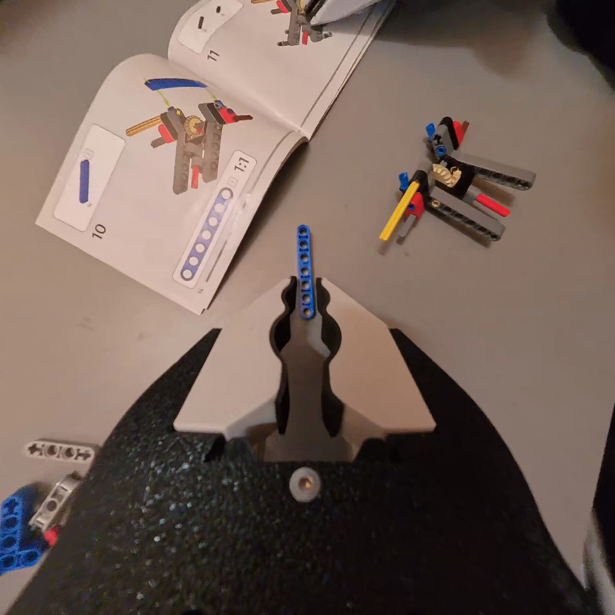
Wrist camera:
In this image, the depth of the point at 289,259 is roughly 6 inches.
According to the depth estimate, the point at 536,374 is 6 inches from the camera.
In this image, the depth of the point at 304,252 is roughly 6 inches.
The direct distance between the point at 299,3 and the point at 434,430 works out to 11 inches.
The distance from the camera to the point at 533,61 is 8 inches.
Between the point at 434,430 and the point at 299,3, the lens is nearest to the point at 434,430.
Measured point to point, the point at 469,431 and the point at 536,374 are 6 inches apart.
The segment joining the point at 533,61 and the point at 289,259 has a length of 10 inches.
